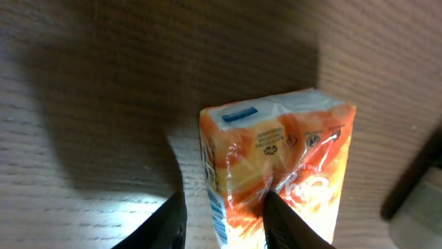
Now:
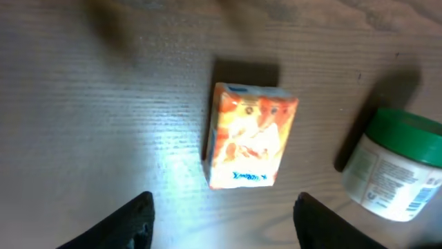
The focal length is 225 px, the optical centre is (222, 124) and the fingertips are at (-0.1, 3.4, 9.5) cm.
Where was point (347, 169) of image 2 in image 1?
[403, 216]
